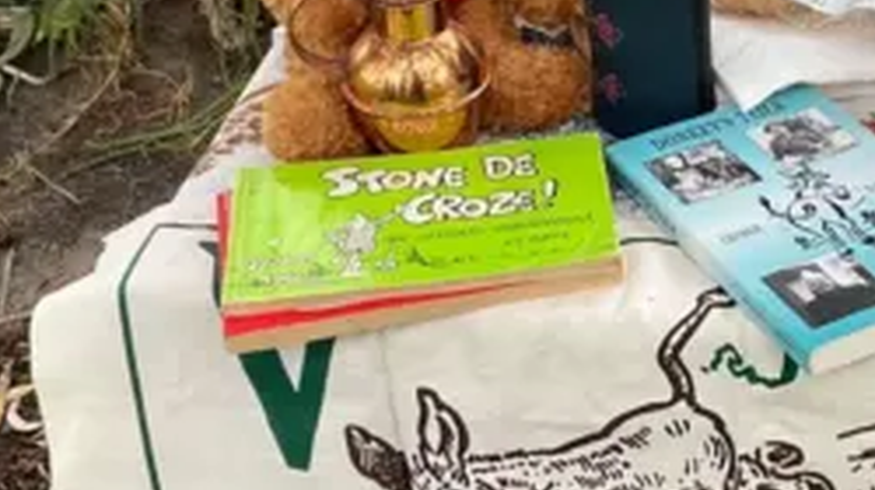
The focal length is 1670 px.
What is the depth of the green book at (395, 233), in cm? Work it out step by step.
Edges: (222, 246), (611, 205)
True span ≈ 24.7 cm
Span in pixels = √((611 − 222)² + (246 − 205)²) = 391 px
Depth = focal length × true span ÷ span in pixels = 1670 × 24.7 ÷ 391 = 105.5 cm
